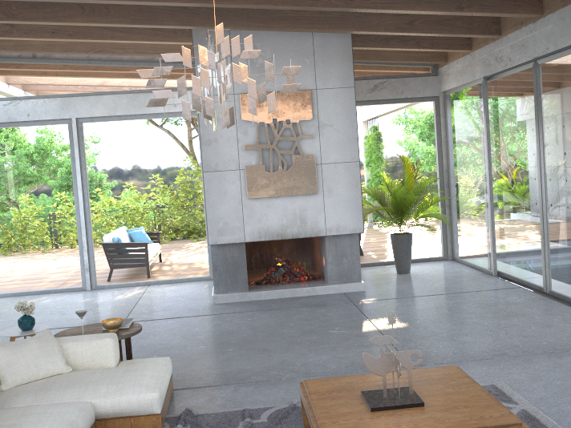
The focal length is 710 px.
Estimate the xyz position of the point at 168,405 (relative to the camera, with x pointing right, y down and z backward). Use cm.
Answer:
(-86, 140, -525)

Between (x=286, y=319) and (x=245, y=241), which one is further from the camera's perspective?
(x=245, y=241)

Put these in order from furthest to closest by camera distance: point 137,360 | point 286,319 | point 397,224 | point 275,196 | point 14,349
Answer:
1. point 397,224
2. point 275,196
3. point 286,319
4. point 137,360
5. point 14,349

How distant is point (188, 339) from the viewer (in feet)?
24.2

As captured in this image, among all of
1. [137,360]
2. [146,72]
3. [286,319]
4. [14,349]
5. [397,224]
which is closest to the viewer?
[146,72]

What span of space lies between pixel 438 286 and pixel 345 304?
151 centimetres

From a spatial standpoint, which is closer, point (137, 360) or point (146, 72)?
point (146, 72)

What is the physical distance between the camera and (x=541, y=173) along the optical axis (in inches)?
324

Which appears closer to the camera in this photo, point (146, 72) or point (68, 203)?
point (146, 72)

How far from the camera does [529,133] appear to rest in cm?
851

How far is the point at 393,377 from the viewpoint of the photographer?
4.05 metres

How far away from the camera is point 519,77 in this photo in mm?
8679

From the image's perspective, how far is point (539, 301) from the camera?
312 inches

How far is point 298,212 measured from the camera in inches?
365

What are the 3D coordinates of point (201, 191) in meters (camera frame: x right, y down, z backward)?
(-1.32, -0.36, -11.28)

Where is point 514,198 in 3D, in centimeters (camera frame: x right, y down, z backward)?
(296, -20, -912)

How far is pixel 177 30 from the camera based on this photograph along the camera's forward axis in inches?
372

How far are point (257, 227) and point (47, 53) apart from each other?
4223 mm

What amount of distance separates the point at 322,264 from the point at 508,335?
3.70 meters

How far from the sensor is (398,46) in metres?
9.71

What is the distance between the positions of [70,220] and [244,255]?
3356mm

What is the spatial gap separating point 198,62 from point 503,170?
13.9 feet

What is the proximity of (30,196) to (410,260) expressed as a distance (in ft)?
19.4
